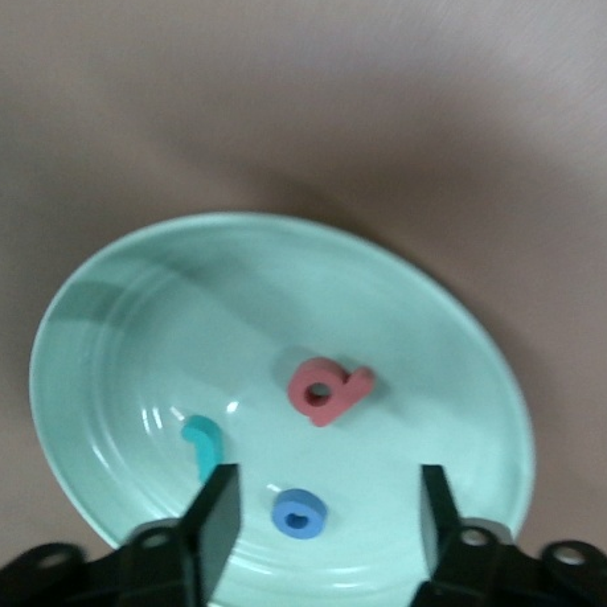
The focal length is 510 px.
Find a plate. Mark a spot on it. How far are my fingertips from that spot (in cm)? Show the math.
Where the fingertips would meet: at (328, 489), depth ~ 16.4 cm
Plate: at (193, 319), depth ~ 20.3 cm
Forward = object depth - fingertip depth = 20.3 - 16.4 = 3.9 cm
Right of the fingertips ~ -5.6 cm
Down from the fingertips ~ -5.3 cm
Straight-line distance = sqrt(forward**2 + right**2 + down**2) = sqrt(3.9**2 + (-5.6)**2 + (-5.3)**2) = 8.6 cm
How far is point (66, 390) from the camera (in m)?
0.213
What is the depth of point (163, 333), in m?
0.208
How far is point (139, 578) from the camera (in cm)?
9.7
